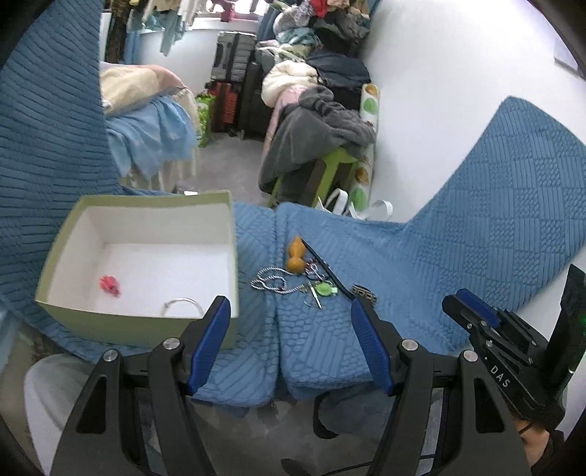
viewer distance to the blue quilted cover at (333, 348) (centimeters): 29
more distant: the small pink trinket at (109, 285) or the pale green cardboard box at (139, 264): pale green cardboard box
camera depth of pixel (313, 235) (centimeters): 44
